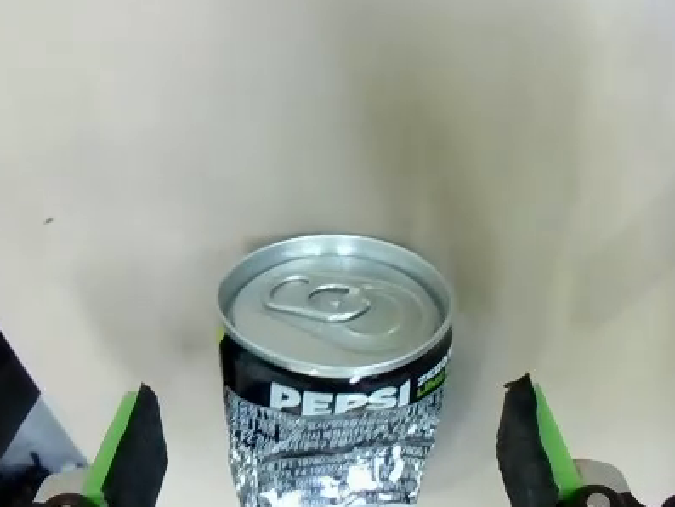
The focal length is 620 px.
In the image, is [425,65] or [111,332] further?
[111,332]

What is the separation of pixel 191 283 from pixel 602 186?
0.356 ft

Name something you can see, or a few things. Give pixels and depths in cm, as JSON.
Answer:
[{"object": "crushed black-and-white can", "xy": [334, 419], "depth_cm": 11.8}]

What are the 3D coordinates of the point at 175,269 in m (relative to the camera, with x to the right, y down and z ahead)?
(-0.044, 0.004, 0.163)

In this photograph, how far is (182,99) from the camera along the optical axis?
0.139 metres

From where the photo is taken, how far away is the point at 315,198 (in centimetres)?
14.7

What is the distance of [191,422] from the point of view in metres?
0.192

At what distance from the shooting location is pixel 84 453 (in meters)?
0.214

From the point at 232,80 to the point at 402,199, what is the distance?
4.8 centimetres

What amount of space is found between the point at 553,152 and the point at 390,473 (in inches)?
3.14

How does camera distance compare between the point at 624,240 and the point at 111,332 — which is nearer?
the point at 624,240

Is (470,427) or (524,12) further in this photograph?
(470,427)

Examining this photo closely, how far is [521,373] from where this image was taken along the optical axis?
16.2 centimetres

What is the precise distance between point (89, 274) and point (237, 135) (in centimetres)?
6.5

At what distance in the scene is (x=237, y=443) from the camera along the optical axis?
0.127 meters

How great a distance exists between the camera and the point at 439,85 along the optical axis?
129mm

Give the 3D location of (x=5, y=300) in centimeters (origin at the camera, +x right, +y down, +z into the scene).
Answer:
(-10.7, 1.6, 18.0)

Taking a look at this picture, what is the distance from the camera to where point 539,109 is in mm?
128
